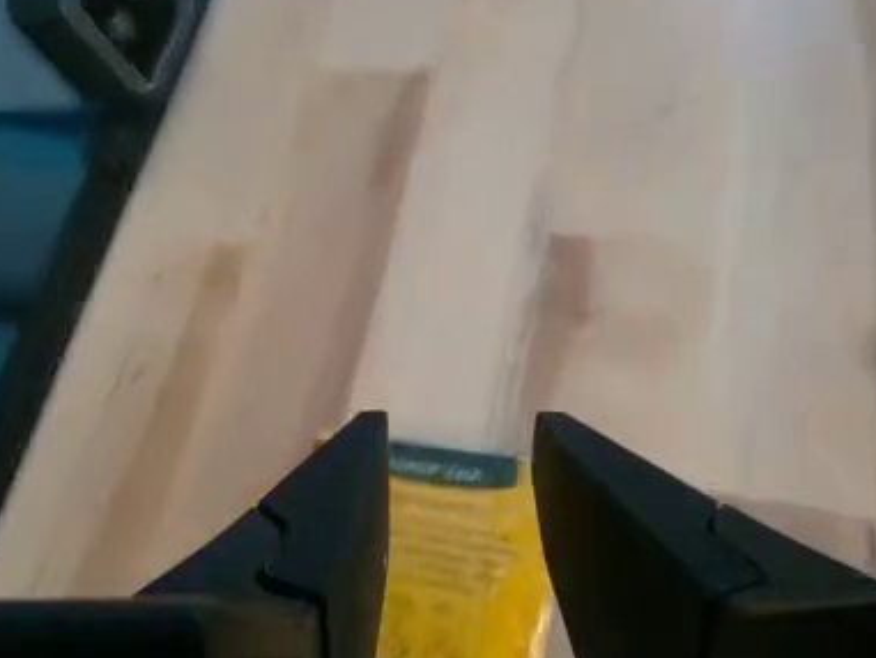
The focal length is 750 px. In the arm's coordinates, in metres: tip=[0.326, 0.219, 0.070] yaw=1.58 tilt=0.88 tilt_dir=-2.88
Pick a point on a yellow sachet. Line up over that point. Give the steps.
Yellow sachet: pixel (444, 564)
Where the gripper would land: (545, 539)
Offset right in the picture ~ -0.023 m
Offset up in the picture ~ -0.006 m
Picture right, in the arm's axes = (cos(yaw), sin(yaw)) = (cos(1.58), sin(1.58)) = (-0.009, 1.000)
Picture up, in the arm's axes = (-sin(yaw), cos(yaw)) = (-1.000, -0.009)
Move = offset right * picture right + offset up * picture up = -0.023 * (-0.009, 1.000) + (-0.006) * (-1.000, -0.009) = (0.006, -0.023) m
Target = tip + move = (0.326, 0.219) + (0.006, -0.023) = (0.332, 0.196) m
Length of the move = sqrt(0.006**2 + (-0.023)**2) = 0.024 m
Lined up before the move (within 0.02 m)? 0.024 >= 0.02, so no
